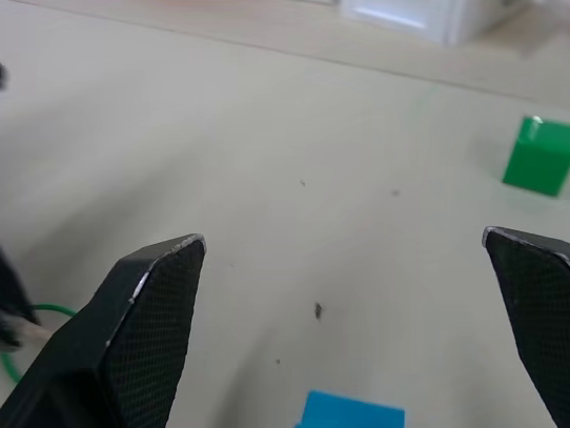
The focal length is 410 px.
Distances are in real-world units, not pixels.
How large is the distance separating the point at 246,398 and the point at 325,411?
39 millimetres

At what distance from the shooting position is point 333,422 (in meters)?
0.101

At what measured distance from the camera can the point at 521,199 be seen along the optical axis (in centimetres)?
20.8

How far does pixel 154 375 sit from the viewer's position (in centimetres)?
7.2

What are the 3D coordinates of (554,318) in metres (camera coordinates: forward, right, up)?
(0.072, 0.049, -0.019)

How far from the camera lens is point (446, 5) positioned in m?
0.381

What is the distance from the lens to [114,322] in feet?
0.206

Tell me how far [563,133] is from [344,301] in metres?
0.153

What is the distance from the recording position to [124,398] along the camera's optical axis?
62mm

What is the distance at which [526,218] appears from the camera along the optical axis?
19.8 cm

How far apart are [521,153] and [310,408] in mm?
175

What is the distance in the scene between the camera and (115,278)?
7.2cm

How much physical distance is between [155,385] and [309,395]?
5.0 cm

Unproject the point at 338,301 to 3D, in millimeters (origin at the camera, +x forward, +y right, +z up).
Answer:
(166, 22, -35)

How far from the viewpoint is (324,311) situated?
0.534 feet

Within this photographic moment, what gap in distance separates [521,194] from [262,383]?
16.5 centimetres

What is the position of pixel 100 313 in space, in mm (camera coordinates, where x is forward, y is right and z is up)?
(65, -29, -15)

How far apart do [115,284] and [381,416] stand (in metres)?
0.073
